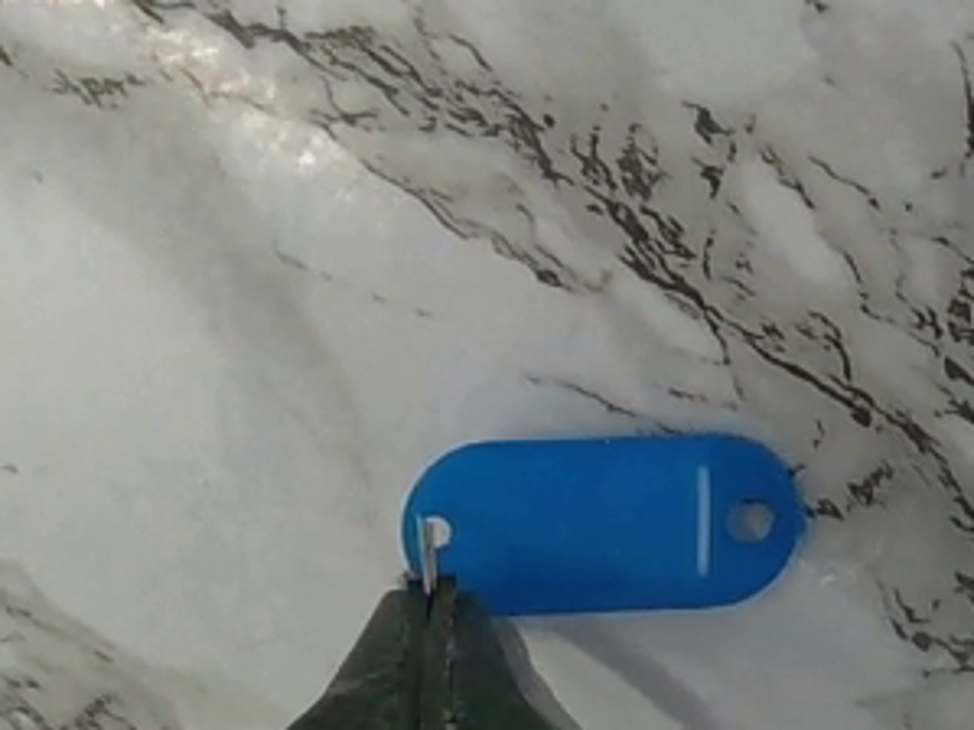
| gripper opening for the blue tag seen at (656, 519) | 2.2 cm |
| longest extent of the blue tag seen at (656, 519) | 5.1 cm |
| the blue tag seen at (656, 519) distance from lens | 15.8 cm |
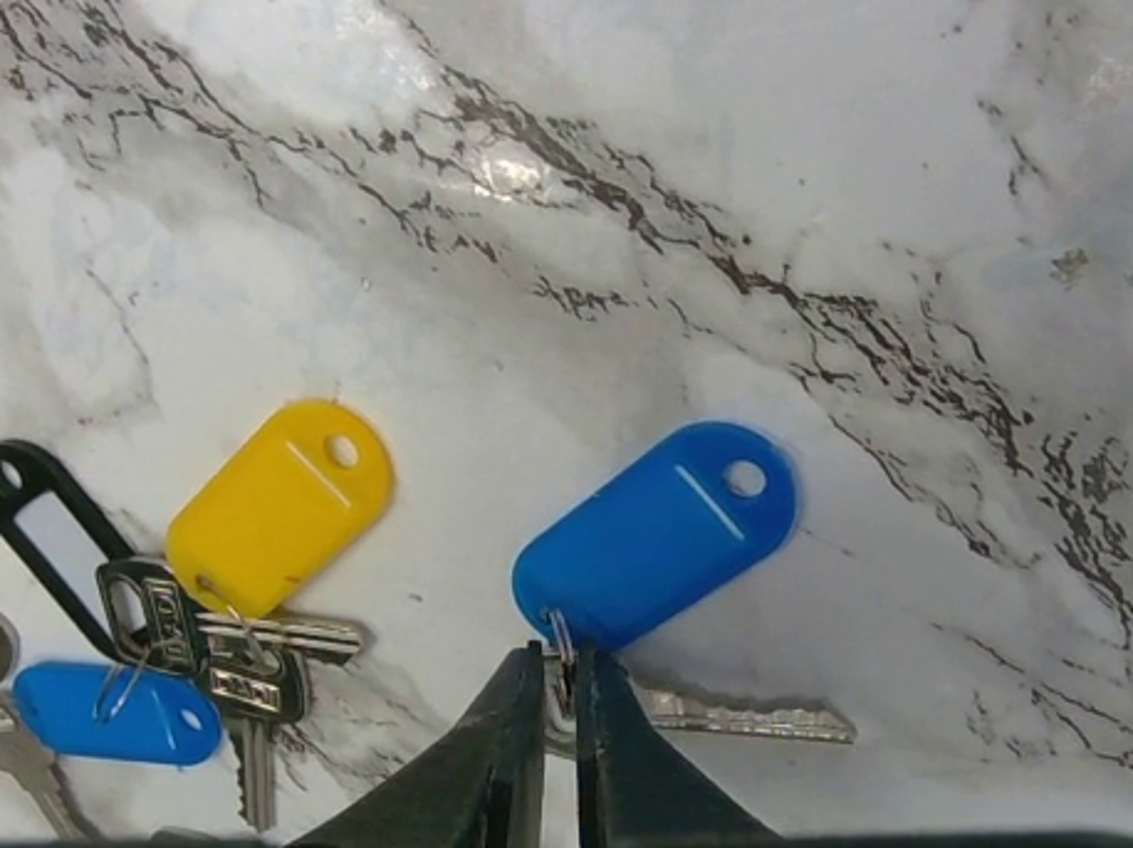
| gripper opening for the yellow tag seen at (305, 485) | 2.2 cm |
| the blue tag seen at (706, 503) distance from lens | 13.6 cm |
